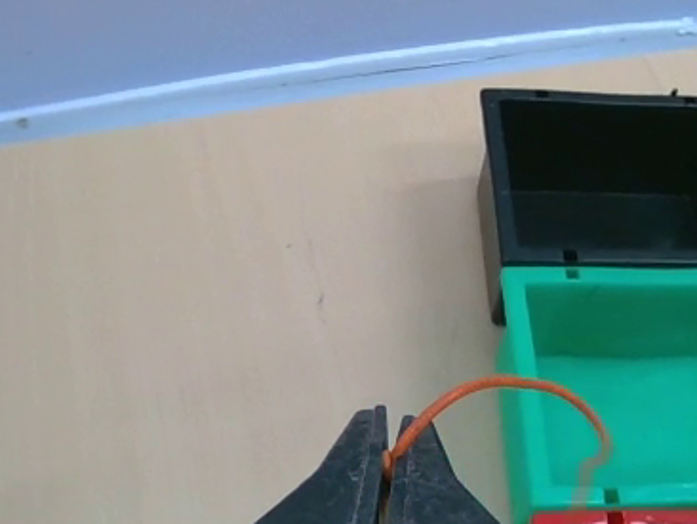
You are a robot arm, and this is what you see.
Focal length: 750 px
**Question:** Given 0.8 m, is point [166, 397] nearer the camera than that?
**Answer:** yep

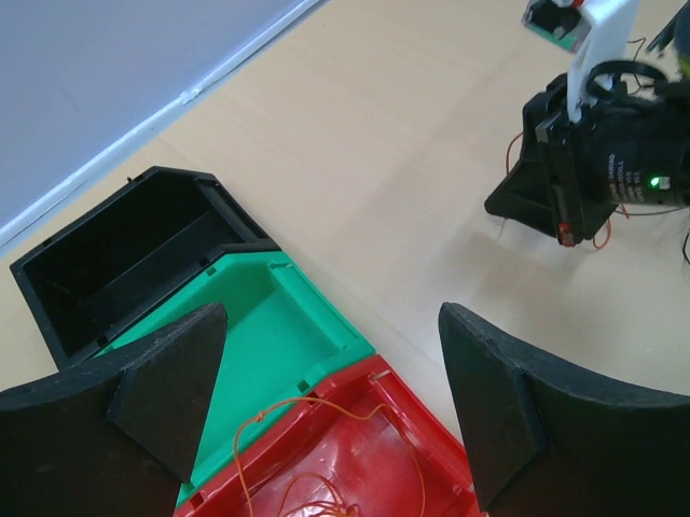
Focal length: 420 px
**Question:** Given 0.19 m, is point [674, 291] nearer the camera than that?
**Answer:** nope

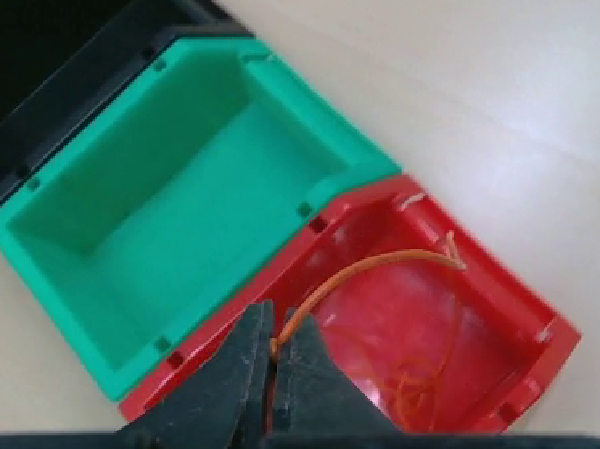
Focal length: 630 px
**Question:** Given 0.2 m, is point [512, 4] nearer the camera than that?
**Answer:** nope

